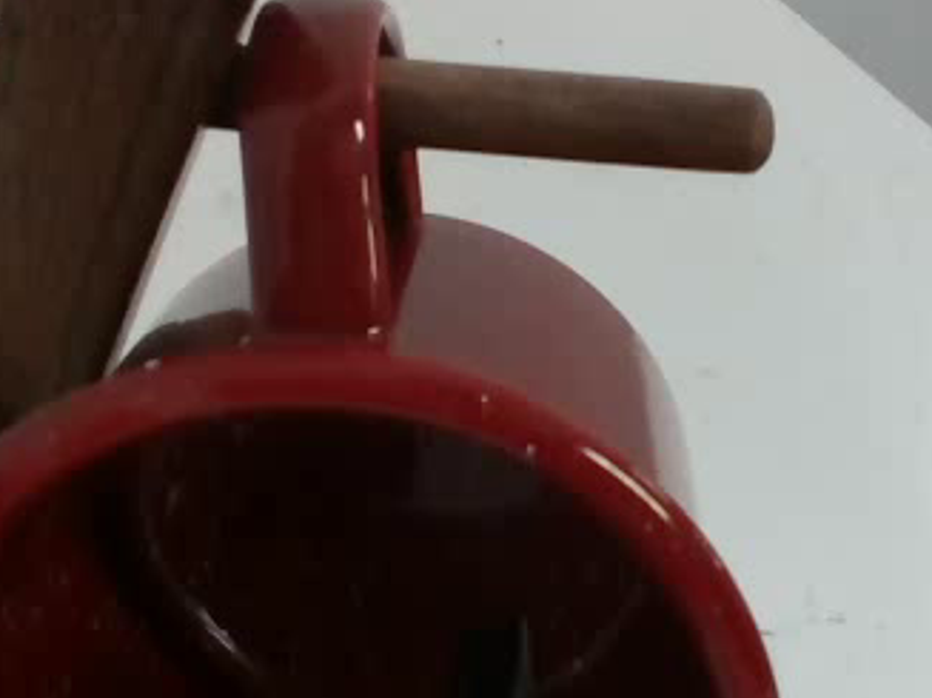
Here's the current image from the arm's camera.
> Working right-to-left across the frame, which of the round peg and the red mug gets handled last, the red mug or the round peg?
the red mug
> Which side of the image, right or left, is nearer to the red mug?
left
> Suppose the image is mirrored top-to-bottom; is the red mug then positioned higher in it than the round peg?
yes
